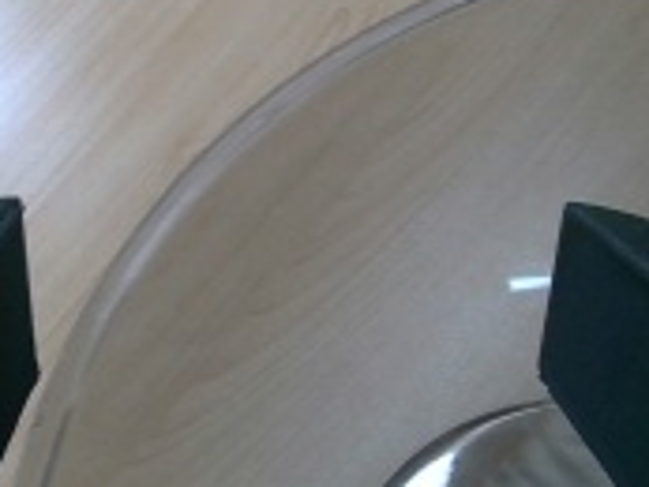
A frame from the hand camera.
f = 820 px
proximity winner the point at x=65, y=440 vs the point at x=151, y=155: the point at x=65, y=440
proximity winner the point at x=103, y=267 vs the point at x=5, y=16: the point at x=103, y=267
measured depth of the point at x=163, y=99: 33.3 cm
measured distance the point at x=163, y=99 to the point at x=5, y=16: 10.8 cm
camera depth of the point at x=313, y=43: 33.4 cm
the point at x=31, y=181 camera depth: 32.3 cm
